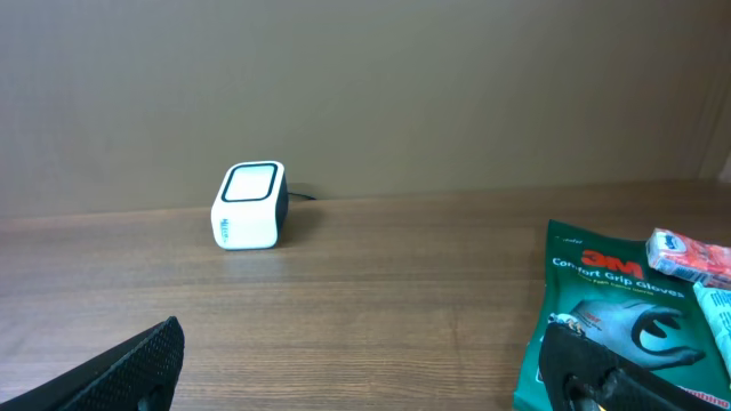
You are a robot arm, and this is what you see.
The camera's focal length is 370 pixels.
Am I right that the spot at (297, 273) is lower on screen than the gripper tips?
no
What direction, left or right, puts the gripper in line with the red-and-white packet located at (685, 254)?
right
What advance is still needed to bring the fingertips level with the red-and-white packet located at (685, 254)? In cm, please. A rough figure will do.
25 centimeters
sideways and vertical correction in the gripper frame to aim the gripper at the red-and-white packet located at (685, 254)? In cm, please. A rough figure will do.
right by 33 centimeters; down by 13 centimeters
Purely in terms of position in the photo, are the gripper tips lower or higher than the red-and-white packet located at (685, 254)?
lower
